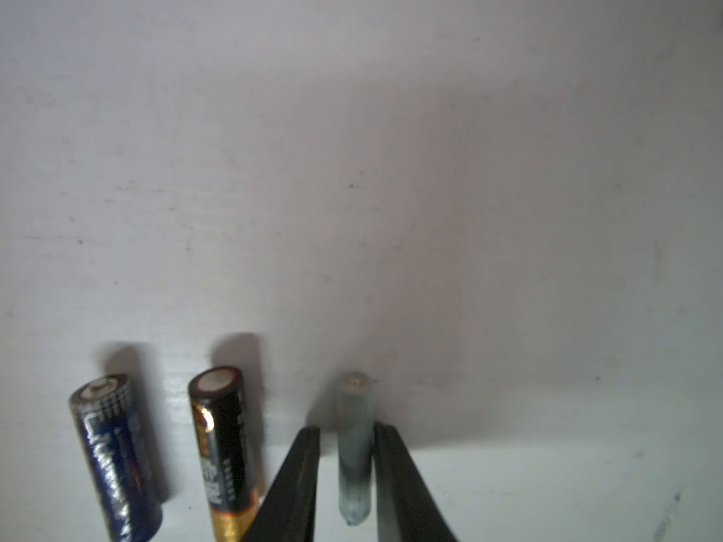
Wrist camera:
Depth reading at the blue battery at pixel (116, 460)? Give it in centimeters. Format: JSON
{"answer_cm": 7.7}
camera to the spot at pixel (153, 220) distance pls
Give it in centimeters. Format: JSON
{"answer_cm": 7.3}
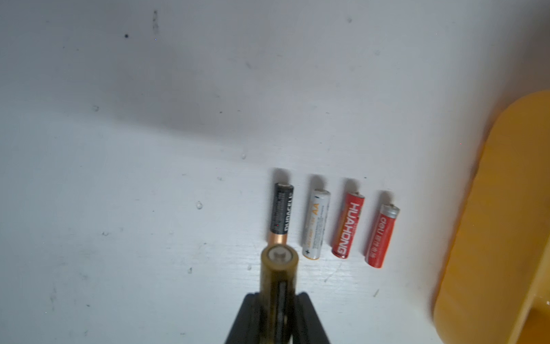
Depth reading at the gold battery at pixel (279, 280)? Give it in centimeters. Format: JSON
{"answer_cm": 7.8}
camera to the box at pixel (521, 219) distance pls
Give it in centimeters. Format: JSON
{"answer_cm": 15.3}
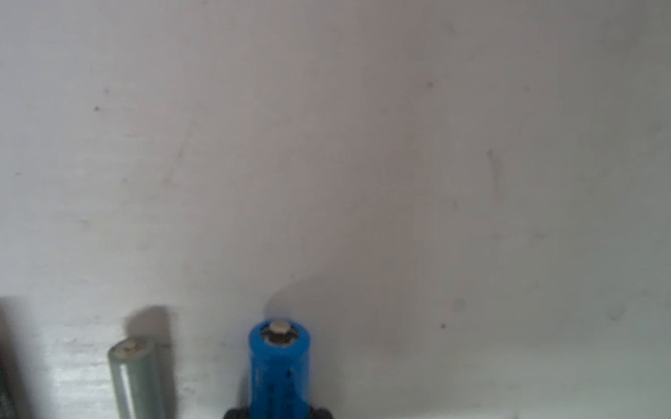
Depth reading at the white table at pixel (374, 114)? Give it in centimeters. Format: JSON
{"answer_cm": 8.2}
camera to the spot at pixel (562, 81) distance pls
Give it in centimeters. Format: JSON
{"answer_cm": 8.8}
